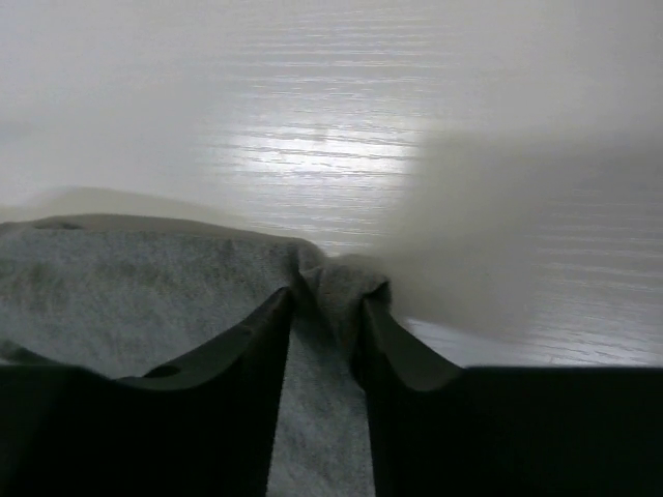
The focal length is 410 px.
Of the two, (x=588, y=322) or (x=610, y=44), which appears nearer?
(x=610, y=44)

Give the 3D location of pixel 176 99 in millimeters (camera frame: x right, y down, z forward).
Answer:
(-63, -56, 156)

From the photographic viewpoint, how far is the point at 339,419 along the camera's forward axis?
0.541ft

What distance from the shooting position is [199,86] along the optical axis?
0.15 meters

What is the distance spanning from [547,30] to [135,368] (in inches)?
8.50

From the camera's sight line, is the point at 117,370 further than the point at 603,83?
Yes

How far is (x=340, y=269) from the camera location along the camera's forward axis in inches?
5.81

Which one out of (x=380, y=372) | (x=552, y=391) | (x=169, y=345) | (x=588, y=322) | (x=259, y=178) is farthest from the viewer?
(x=169, y=345)

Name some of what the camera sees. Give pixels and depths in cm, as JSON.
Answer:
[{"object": "shorts", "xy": [124, 280], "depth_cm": 18.1}]

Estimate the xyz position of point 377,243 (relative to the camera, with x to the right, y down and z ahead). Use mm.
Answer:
(13, -1, 144)

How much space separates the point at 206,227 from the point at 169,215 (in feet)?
0.06

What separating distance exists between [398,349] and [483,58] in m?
0.09

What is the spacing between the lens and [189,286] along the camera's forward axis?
17.0cm

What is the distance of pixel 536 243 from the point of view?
0.411 ft

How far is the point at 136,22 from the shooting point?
6.00 inches

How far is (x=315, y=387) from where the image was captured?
16.3 cm

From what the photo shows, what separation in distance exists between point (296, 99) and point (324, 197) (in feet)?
0.11

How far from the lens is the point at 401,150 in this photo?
0.13 m
